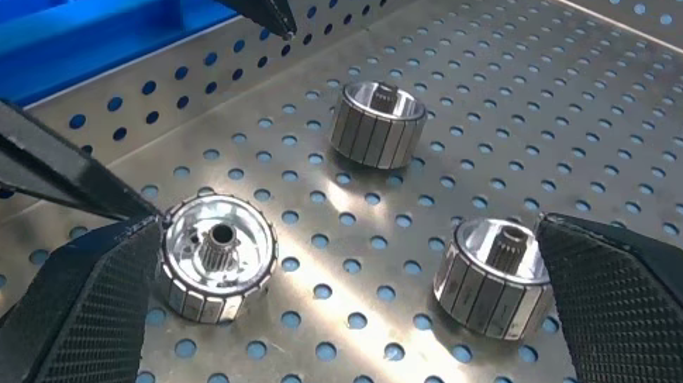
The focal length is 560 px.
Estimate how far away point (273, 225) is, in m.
0.217
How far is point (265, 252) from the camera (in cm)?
19.3
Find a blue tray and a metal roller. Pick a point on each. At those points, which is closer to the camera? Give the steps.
Blue tray: at (72, 19), depth ≈ 20.0 cm
Metal roller: at (379, 120), depth ≈ 22.4 cm
Compare the depths: 20.0 < 22.4
Closer: blue tray
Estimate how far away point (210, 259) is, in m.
0.187
